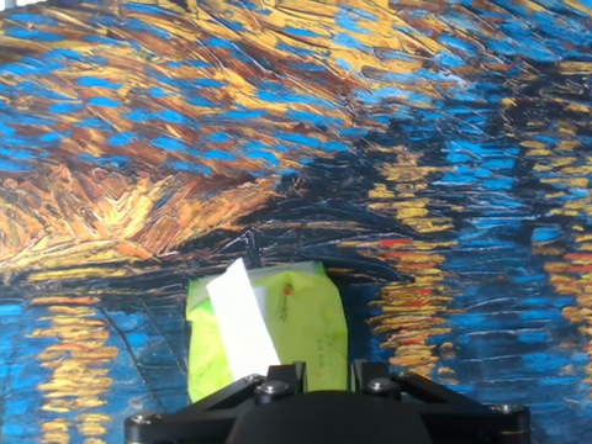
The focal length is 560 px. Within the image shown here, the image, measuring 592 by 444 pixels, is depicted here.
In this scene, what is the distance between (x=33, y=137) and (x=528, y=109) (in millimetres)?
375

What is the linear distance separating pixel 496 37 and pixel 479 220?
0.145 meters

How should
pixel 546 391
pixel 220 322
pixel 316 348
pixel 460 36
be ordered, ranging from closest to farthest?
pixel 220 322, pixel 316 348, pixel 546 391, pixel 460 36

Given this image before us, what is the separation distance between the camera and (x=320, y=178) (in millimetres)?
423

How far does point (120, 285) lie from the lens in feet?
1.377

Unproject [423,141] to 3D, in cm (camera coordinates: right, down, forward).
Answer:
(9.8, -6.2, 42.2)

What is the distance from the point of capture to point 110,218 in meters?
0.424

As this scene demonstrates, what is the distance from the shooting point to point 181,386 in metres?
0.412

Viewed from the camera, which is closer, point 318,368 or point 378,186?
point 318,368

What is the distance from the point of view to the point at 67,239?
42.4cm

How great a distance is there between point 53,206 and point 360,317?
241 millimetres

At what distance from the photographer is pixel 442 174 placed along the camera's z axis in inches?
16.50

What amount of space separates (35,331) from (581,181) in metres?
0.421

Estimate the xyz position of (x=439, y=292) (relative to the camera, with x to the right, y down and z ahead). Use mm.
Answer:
(108, 53, 412)

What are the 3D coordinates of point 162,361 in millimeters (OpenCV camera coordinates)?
(-96, 101, 414)

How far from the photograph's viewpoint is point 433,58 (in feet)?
1.402

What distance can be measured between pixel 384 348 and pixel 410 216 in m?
0.100

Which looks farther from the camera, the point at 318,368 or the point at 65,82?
the point at 65,82

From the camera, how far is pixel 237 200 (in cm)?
42.3

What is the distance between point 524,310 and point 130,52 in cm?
35.6

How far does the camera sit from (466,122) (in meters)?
0.421

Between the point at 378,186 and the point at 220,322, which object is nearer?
the point at 220,322

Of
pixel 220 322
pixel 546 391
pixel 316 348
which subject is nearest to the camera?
pixel 220 322
